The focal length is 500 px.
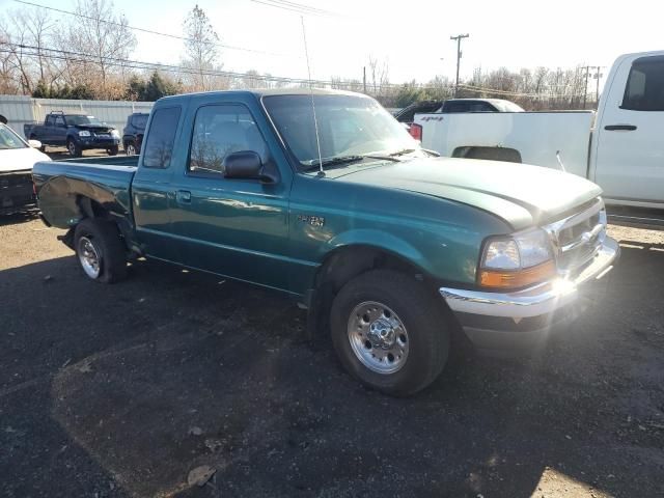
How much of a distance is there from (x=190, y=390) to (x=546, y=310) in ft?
7.68

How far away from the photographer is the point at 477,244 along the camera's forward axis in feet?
9.01

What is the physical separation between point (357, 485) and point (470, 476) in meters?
0.58

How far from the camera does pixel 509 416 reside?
120 inches

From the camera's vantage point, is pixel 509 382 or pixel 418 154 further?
pixel 418 154

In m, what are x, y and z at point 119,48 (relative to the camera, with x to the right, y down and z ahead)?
(-18.68, -17.68, 44.22)

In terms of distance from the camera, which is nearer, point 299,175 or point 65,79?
point 299,175

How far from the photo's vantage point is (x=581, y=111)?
18.4 ft

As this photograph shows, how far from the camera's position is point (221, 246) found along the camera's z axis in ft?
13.4

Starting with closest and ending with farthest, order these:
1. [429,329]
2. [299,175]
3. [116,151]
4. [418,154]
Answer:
[429,329], [299,175], [418,154], [116,151]

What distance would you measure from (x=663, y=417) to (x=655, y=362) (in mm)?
739

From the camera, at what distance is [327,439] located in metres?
2.89

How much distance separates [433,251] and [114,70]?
48547mm

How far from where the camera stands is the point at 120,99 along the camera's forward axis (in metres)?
37.8

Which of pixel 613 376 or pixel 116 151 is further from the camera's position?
pixel 116 151

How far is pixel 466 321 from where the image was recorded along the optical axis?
2848mm

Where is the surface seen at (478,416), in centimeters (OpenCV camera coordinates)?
(89, 102, 305)

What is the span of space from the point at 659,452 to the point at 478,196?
5.52 ft

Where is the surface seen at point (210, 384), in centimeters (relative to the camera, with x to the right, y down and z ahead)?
(-85, 95, 352)

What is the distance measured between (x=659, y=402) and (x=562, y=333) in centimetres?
81

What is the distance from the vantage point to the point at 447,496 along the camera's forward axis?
95.9 inches

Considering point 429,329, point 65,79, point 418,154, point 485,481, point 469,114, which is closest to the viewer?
point 485,481

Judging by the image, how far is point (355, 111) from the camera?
14.0 ft
